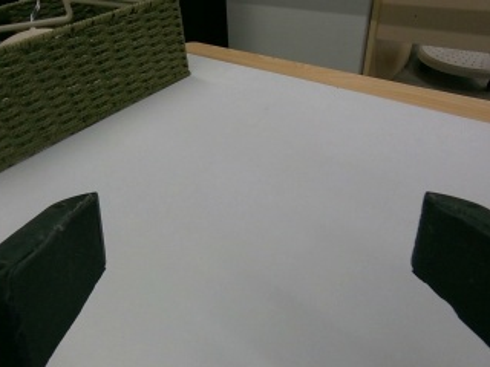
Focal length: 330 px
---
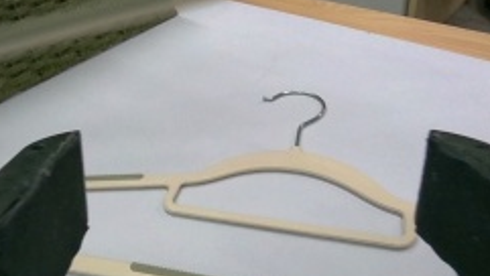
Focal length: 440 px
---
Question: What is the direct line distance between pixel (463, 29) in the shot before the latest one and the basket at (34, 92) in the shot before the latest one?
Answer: roughly 141 cm

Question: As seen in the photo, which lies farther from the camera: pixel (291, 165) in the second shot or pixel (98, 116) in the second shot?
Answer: pixel (98, 116) in the second shot

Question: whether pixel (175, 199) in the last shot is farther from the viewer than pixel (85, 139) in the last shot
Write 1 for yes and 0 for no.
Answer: 0

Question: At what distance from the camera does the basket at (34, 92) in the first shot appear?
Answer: roughly 36 cm

